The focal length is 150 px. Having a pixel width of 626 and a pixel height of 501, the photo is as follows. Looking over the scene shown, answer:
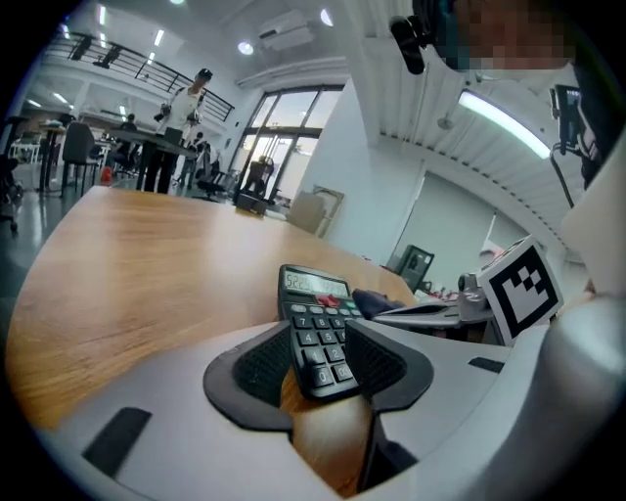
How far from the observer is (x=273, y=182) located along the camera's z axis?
3696 mm

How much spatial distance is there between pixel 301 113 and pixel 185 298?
200.81 inches

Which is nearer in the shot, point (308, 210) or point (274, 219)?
point (274, 219)

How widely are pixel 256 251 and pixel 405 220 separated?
2813 mm

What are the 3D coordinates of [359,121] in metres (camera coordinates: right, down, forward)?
(0.903, -2.717, 2.536)

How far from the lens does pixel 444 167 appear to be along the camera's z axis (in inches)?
80.54

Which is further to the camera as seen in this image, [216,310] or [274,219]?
[274,219]

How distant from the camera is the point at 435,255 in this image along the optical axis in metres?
2.383

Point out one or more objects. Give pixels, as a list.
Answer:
- calculator (316,322)

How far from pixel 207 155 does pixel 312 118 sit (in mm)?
2841

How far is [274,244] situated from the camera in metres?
0.427

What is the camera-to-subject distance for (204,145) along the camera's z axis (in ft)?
6.747

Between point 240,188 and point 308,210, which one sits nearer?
point 308,210

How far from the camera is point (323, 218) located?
2.760 m

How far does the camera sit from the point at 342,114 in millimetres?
2624

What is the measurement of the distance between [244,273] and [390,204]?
2869mm

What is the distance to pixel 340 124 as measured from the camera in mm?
2669

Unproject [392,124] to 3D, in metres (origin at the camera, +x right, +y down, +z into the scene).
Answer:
(1.311, -2.158, 1.963)
